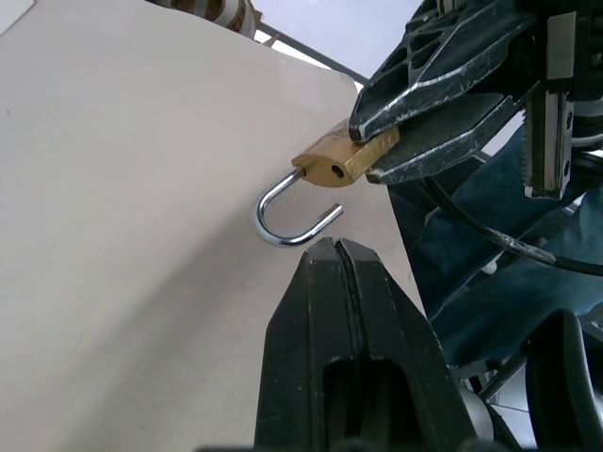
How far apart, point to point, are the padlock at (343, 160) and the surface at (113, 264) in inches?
7.6 inches.
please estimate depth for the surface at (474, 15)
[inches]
4.0 inches.
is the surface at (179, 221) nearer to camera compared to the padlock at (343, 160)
No.
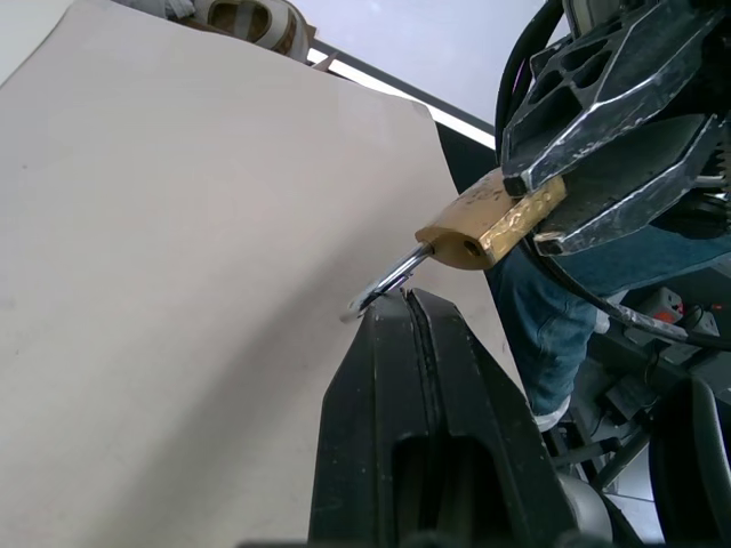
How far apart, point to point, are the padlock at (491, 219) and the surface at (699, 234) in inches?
3.5 inches.
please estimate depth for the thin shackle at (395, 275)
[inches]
3.8 inches.
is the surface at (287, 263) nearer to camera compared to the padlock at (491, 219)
No.
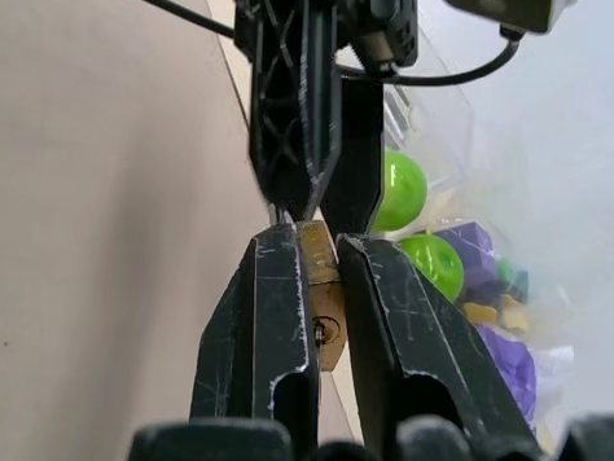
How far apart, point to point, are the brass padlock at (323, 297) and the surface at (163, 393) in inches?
7.8 inches.
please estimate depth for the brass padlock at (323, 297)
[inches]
3.6 inches.
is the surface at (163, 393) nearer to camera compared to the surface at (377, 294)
No.
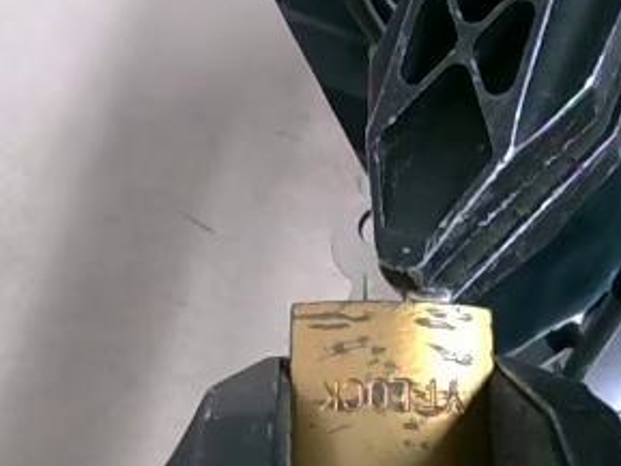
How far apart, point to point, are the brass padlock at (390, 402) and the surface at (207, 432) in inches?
0.8 inches.
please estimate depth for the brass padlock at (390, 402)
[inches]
3.5 inches.
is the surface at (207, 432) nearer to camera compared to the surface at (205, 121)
Yes.
